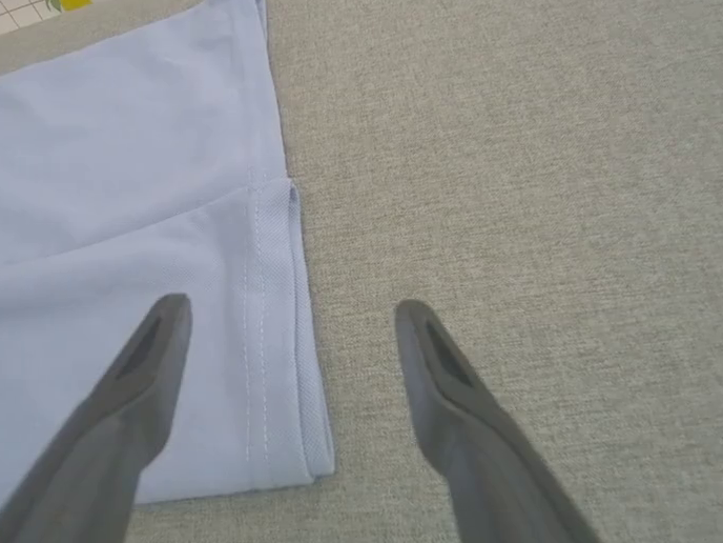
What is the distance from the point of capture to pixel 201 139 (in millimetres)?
241

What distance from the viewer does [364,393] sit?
172 millimetres

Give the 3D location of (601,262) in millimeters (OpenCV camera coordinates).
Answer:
(81, -3, 192)

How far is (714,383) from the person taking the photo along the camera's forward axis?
17.2cm

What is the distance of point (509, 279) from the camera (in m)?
0.191

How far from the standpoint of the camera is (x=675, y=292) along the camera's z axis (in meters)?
0.185

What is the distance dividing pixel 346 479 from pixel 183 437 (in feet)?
0.178

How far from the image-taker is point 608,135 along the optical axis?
0.218 m

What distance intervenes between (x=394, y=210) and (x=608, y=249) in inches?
2.94

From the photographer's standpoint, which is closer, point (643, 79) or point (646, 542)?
point (646, 542)

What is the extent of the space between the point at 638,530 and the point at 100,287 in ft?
0.653

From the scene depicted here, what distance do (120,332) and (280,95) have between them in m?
0.140

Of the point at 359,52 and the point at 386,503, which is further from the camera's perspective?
the point at 359,52

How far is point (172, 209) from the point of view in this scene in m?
0.220

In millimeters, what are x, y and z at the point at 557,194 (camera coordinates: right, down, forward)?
(72, -29, 206)

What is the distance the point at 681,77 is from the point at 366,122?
0.420 feet

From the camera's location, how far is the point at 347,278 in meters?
0.195

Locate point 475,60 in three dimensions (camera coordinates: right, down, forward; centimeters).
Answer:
(5.2, -9.7, 24.7)

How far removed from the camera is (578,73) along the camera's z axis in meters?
0.236

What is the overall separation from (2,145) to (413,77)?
9.01 inches

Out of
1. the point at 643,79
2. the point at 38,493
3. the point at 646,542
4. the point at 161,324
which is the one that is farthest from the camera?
the point at 643,79

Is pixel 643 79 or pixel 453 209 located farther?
pixel 643 79

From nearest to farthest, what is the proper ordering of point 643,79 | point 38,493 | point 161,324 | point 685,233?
1. point 38,493
2. point 161,324
3. point 685,233
4. point 643,79
